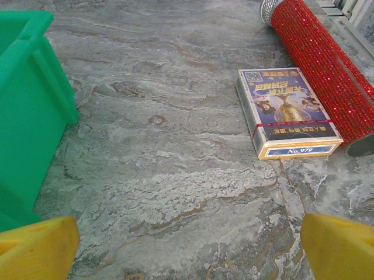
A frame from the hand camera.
The gap from the gripper tips to the card box located at (289,114) is around 13.0 cm.
Relative to the jaws, the side-to-side position of the green bin located at (29,87) is 9.6 cm left.
